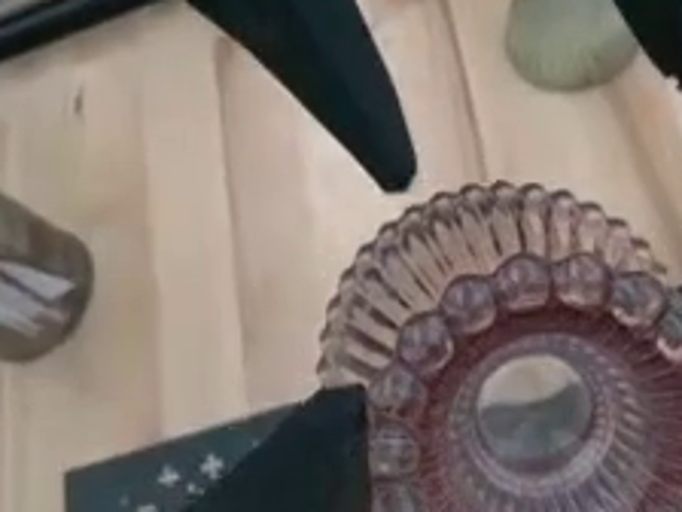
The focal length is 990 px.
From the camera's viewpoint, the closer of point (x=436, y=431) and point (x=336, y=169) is point (x=436, y=431).
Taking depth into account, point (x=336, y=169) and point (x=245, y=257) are 6.5 cm apart.
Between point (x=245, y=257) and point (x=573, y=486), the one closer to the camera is point (x=573, y=486).
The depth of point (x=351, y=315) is 10.8 cm.
